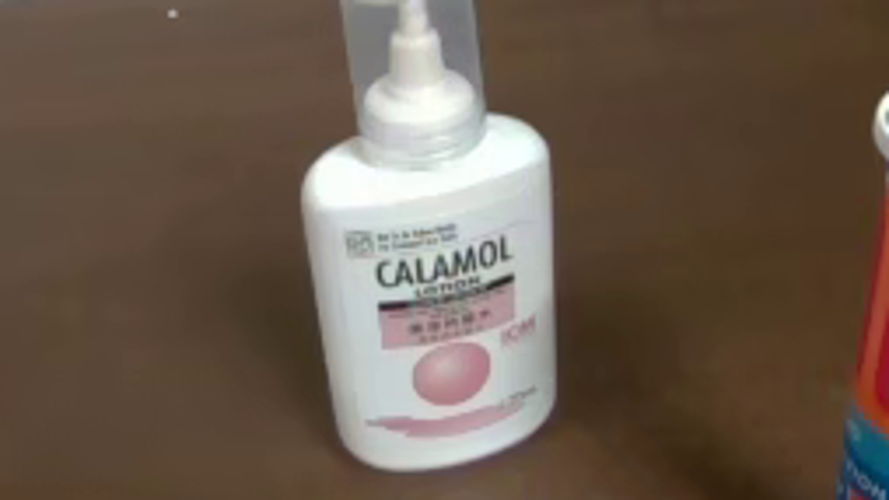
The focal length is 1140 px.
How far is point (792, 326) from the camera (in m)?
0.351
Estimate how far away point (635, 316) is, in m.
0.362
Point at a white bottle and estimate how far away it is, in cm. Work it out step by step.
Position in the image: (428, 197)
Edges: (306, 214), (547, 202)
Apparent size = √((547 - 306)² + (214 - 202)²) = 241 px
Real size ≈ 6.1 cm
Depth = focal length · real size / apparent size = 1140 · 6.1 / 241 = 28.9 cm
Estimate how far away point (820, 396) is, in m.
0.325
